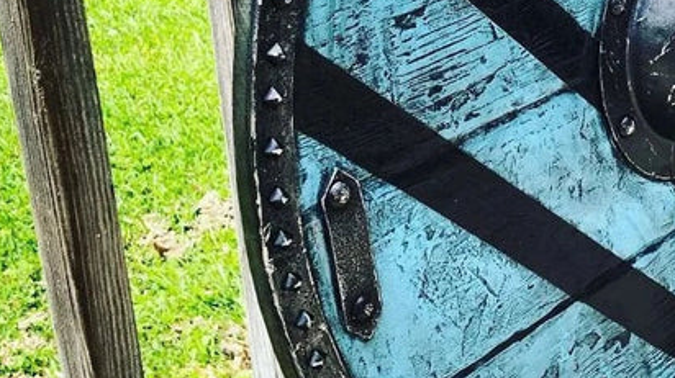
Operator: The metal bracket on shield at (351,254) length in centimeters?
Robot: It's about 12 centimeters long.
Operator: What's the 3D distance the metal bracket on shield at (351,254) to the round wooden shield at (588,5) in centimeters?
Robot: 27 centimeters
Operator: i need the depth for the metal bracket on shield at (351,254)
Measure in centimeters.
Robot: Looks like 139 centimeters.
